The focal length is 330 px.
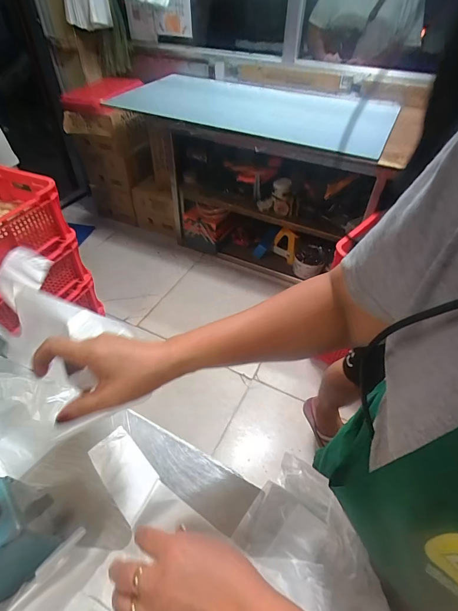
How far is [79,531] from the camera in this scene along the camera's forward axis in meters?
0.373

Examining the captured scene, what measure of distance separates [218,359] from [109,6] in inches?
63.98

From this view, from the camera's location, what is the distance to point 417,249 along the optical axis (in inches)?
9.60

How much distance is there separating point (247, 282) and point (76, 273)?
77.1cm

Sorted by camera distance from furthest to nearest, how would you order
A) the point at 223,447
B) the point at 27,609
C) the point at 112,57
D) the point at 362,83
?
the point at 112,57, the point at 362,83, the point at 223,447, the point at 27,609

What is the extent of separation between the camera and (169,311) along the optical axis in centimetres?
146.2

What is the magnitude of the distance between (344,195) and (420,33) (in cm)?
75.0

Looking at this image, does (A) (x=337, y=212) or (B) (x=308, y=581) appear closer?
(B) (x=308, y=581)

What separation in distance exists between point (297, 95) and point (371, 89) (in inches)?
11.22

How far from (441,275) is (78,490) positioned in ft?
1.535

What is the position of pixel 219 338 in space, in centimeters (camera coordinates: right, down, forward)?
(-1.0, 3.6, 35.8)

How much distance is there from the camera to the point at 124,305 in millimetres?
1547

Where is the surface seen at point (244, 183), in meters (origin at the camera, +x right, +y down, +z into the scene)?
(0.072, -0.564, 1.545)

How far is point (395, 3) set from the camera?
1.308 m

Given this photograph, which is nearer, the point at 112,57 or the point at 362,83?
the point at 362,83

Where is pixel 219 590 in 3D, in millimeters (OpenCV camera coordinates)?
(-8, 225, 263)

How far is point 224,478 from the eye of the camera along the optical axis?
1.434 feet

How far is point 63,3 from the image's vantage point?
1443 millimetres

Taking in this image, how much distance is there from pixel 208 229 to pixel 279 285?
43.7 centimetres

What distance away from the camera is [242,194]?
1.598m

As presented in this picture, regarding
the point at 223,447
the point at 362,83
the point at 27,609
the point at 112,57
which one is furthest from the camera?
the point at 112,57

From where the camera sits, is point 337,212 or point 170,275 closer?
point 337,212

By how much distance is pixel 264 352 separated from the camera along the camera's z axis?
36.4 cm
